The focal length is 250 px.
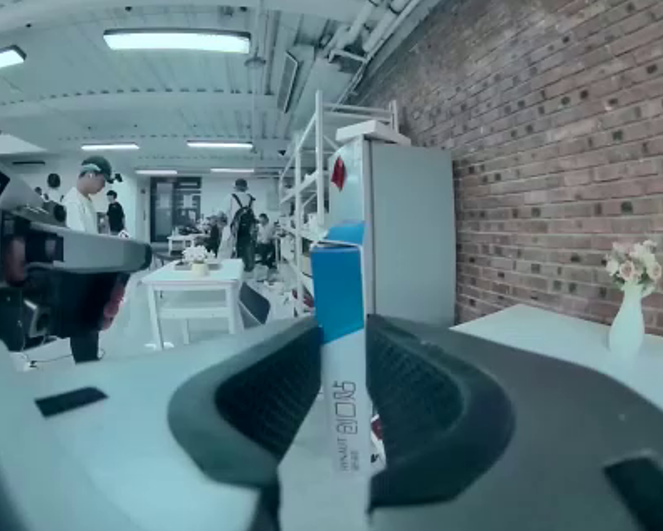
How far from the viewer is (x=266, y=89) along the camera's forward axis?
105.01 inches

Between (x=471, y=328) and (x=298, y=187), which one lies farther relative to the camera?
(x=298, y=187)

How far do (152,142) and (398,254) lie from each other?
4332mm

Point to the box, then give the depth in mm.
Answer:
[339, 276], 109 mm

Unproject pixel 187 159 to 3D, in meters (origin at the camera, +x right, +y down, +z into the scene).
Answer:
(-2.383, -1.613, 3.547)

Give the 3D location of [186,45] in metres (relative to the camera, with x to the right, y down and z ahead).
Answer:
(-1.139, -1.553, 1.266)

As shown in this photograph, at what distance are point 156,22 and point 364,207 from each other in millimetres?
2442

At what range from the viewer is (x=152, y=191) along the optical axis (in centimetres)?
374.7

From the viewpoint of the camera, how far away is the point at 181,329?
236.1cm

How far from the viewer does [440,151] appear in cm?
111.7

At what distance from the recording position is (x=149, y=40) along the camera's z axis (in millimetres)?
1135

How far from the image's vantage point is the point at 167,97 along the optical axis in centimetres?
247.9

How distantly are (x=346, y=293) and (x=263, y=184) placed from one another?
4.12m

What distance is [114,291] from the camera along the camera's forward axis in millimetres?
183

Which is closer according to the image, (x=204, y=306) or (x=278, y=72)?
(x=204, y=306)

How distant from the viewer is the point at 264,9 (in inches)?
46.09

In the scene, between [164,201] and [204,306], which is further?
[164,201]

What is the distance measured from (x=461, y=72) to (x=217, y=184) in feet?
13.09
